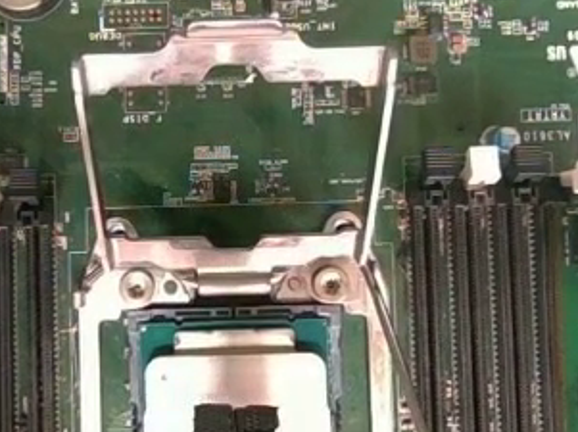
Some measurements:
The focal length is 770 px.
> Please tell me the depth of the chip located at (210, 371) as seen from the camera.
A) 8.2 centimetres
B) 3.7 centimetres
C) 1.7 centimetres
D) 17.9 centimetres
D)
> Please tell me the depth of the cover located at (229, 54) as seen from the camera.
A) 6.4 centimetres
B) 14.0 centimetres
B)
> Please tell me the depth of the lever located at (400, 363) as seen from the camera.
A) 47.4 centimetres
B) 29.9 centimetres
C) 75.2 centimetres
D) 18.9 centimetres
D)
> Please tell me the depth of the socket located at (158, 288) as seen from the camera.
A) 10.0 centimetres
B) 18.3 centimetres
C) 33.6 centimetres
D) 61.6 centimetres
B)
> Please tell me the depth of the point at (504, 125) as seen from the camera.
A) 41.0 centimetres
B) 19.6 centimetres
B)
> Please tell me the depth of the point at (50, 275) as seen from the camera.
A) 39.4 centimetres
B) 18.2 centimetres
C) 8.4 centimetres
B)
